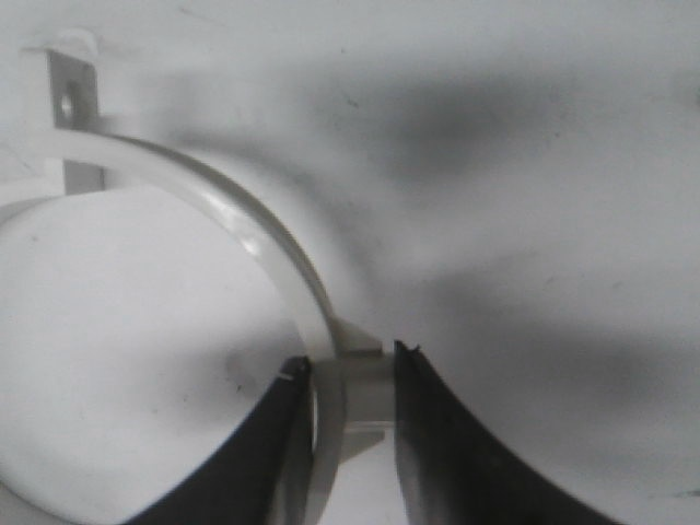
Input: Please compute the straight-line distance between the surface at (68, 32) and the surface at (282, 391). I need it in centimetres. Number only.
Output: 13
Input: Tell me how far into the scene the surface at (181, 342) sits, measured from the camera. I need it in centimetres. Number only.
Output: 17
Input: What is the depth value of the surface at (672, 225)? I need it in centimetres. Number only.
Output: 16
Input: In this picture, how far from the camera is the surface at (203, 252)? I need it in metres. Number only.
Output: 0.16
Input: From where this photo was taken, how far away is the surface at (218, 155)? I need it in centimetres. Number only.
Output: 16
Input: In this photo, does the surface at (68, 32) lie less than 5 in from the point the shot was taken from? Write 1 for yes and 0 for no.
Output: 0
